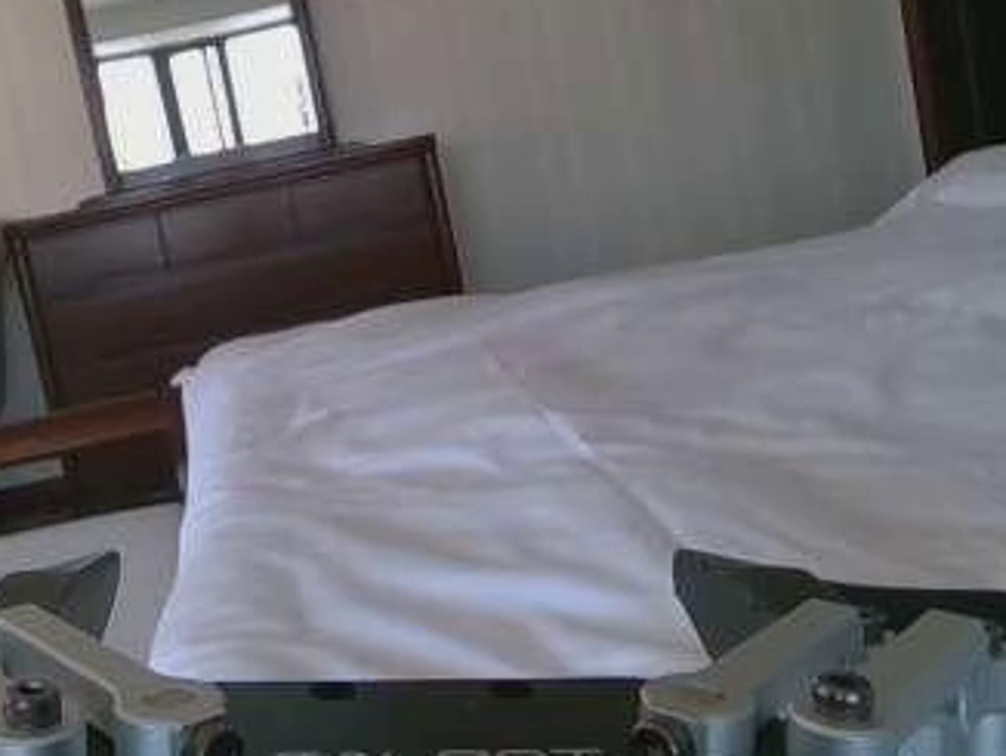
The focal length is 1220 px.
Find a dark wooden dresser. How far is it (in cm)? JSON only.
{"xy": [137, 279], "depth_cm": 319.7}
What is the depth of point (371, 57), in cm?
367.1
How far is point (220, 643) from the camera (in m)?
0.658
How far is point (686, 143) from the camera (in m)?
3.756
